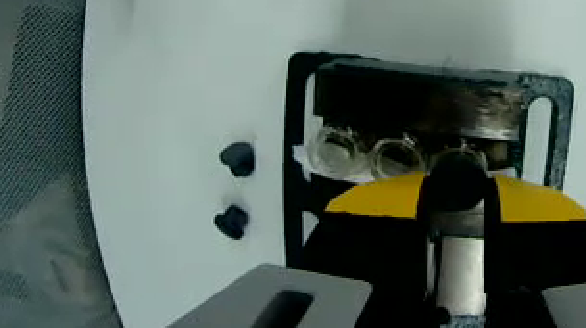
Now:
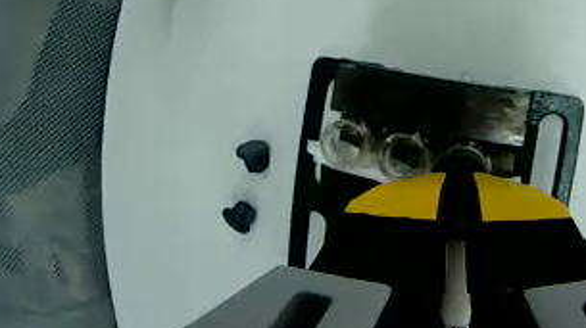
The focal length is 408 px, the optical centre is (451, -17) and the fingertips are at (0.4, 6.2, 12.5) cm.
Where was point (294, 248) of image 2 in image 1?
[291, 252]
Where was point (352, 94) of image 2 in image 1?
[334, 95]
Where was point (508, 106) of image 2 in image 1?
[499, 101]
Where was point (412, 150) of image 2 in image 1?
[404, 153]
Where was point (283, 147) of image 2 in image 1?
[267, 149]
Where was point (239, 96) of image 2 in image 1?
[213, 94]
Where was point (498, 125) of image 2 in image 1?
[489, 121]
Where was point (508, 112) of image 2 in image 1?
[499, 107]
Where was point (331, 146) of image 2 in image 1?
[319, 155]
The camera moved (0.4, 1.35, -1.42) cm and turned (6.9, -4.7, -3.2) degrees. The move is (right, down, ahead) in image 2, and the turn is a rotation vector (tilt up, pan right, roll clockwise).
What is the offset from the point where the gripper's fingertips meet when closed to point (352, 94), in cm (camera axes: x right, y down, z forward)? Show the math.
Match in image 1: (334, 95)
Lens distortion: small
Without the rotation = (334, 95) rotated by (-6.9, 4.7, 3.2) degrees = (358, 141)
Disparity in y = 141 - 94 = 47 px
Pixels from centre = 141 - (-17) = 158 px
Depth = (focal length * move down - pixels from centre * move ahead) / disparity = (408 * 1.35 - 158 * (-1.42)) / 47 = (550.8 - (-224.36)) / 47 = 775.16 / 47 = 16.5 cm
Right of the camera: about -4.2 cm
Down from the camera: about 4.7 cm
From the fingertips = (right, down, depth) - fingertips = (-4.2, 4.7, 16.5) - (0.4, 6.2, 12.5) = (-4.6, -1.5, 4.0) cm
Is that point where the fingertips would close? no
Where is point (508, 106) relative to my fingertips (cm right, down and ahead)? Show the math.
Match in image 1: (499, 101)
Lens distortion: small
Without the rotation = (499, 101) rotated by (-6.9, 4.7, 3.2) degrees = (528, 162)
Disparity in y = 162 - 106 = 56 px
Pixels from centre = 162 - (-17) = 179 px
Depth = (focal length * move down - pixels from centre * move ahead) / disparity = (408 * 1.35 - 179 * (-1.42)) / 56 = (550.8 - (-254.18)) / 56 = 804.98 / 56 = 14.4 cm
Right of the camera: about 2.1 cm
Down from the camera: about 4.5 cm
From the fingertips = (right, down, depth) - fingertips = (2.1, 4.5, 14.4) - (0.4, 6.2, 12.5) = (1.7, -1.7, 1.9) cm
Is that point where the fingertips would close? no
